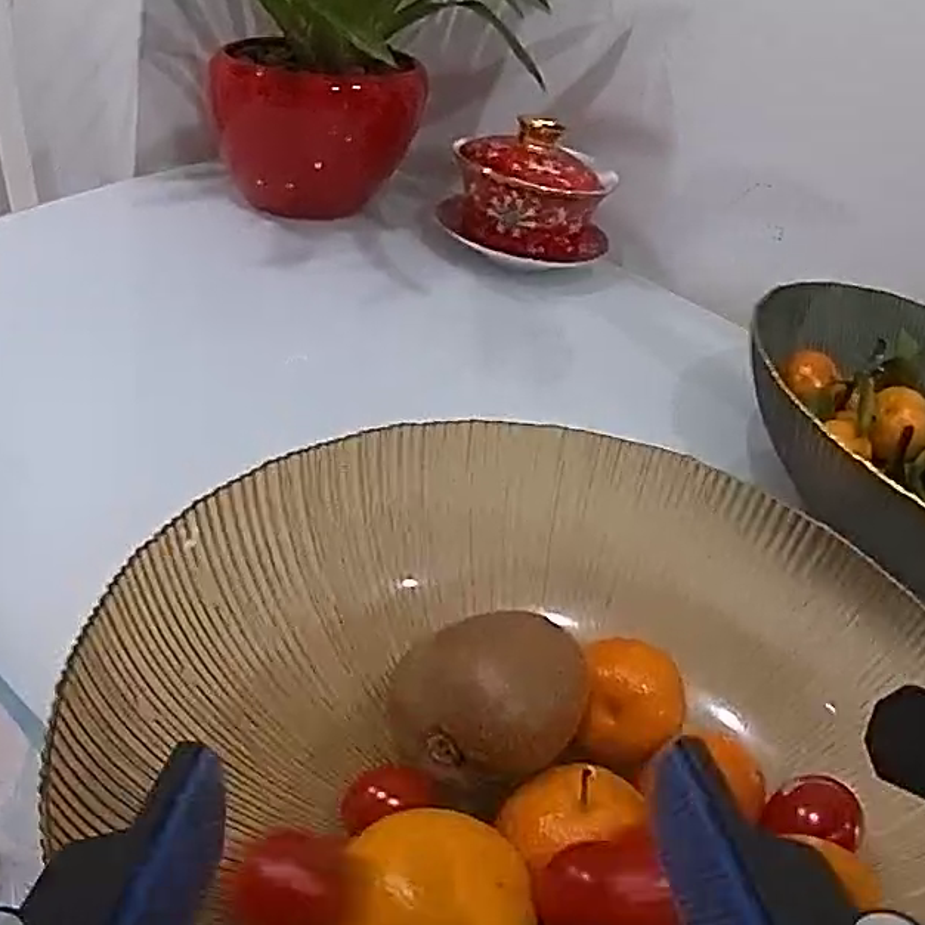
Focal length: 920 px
Query: To slide the red potted plant to the horizontal centre of the photo, which way should it move, right or left?
Result: Right
Query: For which would a laser rangefinder at the camera measure a shorter light flight time: the tomato at x=287, y=888 or the red lidded cup?
Result: The tomato
Query: Which direction, right or left, should a viewer glance to move from the big orange at x=435, y=903 over to the tomato at x=287, y=888 in this picture?
Result: Left
Query: If the red potted plant and the red lidded cup traded places, would the red potted plant then be on the right or left of the red lidded cup in the photo?
Result: Right
Query: With scissors working up from the picture's bottom, which of the red potted plant or the big orange at x=435, y=903 do they reach first?
Result: The big orange
Query: Would shifting the tomato at x=287, y=888 to the right, in the camera's view, reduce its clearance from the big orange at x=435, y=903?
Result: Yes
